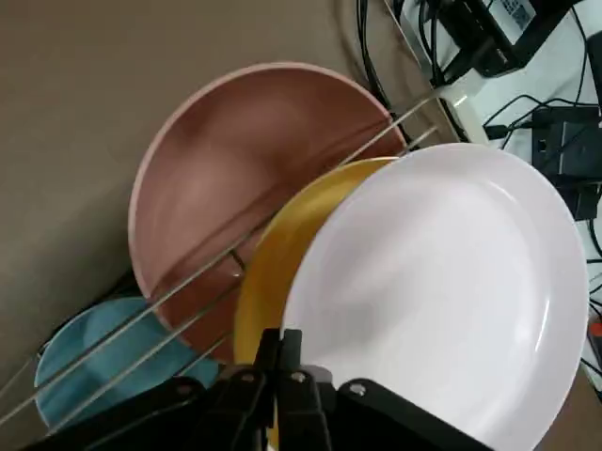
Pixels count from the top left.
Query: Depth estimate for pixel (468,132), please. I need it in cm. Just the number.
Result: 21.2
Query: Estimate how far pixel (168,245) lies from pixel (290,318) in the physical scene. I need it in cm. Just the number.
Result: 14.8
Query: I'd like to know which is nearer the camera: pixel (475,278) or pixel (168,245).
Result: pixel (475,278)
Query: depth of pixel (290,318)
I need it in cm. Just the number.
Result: 15.3
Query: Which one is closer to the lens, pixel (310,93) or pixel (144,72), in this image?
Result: pixel (310,93)
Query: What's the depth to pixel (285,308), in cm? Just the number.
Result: 15.0
